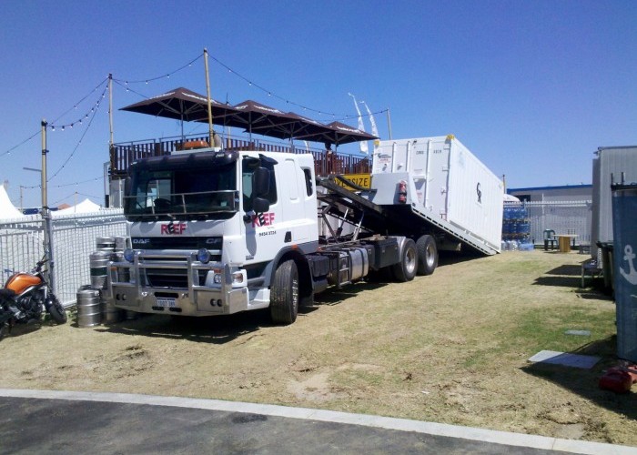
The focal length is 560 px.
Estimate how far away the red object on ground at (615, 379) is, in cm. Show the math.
Edge pixels: (598, 382), (633, 382)
Physical size ≈ 34.2 cm
Apparent size = 633 - 598 = 35 px
Distance = focal length × physical size / apparent size = 560 × 34.2 / 35 = 547.2 cm
